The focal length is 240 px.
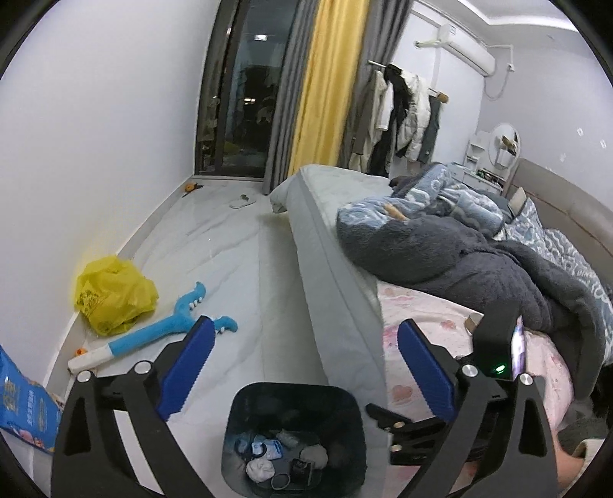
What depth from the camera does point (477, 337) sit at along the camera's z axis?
10.7 cm

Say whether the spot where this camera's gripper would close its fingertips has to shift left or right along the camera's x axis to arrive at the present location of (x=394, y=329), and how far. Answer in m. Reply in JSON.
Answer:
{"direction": "right", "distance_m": 0.135}

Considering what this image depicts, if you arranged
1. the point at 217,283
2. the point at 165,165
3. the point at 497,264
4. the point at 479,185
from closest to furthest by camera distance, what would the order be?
the point at 497,264
the point at 217,283
the point at 165,165
the point at 479,185

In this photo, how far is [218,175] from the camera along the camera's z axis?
213.4 cm

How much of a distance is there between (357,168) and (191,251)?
1.44 meters

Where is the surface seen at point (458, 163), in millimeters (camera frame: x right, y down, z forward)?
(1795, -1065, 2183)

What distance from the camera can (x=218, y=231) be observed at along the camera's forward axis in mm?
1355

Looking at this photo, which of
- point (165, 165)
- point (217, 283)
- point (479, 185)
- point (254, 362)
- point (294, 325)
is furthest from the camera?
point (479, 185)

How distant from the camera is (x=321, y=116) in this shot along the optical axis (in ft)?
5.55

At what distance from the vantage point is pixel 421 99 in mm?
1568

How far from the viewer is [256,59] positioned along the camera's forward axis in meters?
1.64

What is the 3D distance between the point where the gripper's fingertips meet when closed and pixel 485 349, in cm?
11.4

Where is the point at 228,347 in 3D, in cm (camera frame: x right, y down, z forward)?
(-25.6, 31.2, 71.9)

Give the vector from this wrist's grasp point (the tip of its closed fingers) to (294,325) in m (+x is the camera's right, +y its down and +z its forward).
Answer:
(-0.037, 0.232, 0.721)

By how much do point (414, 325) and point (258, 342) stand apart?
0.74m

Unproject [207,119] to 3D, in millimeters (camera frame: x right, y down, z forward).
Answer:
(-936, -1301, 1870)

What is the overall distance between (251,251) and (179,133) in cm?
116.6

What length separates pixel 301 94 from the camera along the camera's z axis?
1.56m

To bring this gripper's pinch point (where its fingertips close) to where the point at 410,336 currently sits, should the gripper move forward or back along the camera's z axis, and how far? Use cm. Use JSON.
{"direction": "back", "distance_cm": 3.4}

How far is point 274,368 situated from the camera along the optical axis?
2.243 feet

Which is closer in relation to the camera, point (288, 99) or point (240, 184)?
point (288, 99)

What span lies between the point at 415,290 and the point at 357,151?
1.65 meters

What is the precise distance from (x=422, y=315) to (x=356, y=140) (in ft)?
5.62

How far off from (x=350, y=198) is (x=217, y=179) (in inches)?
68.25

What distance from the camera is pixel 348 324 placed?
42.6 cm

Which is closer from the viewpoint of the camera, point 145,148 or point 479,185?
point 145,148
